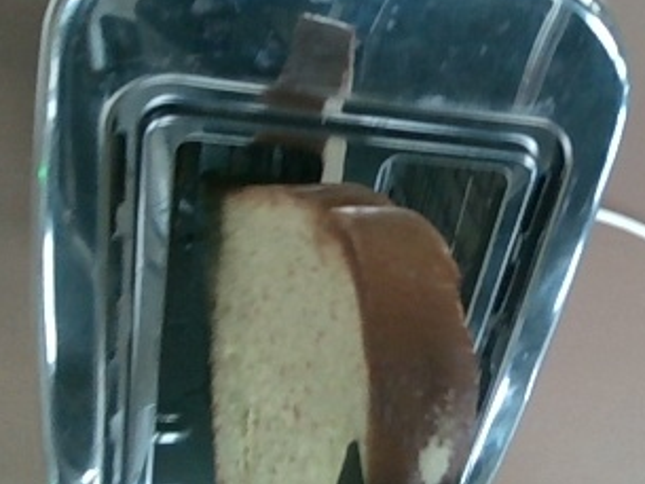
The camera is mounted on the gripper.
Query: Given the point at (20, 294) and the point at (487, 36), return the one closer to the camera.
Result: The point at (487, 36)
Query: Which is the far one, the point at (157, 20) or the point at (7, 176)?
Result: The point at (7, 176)
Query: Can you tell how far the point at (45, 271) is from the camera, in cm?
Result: 23.0 centimeters
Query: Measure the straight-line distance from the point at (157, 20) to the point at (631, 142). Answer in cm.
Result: 32.1 centimeters
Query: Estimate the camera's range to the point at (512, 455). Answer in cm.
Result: 57.0 centimeters
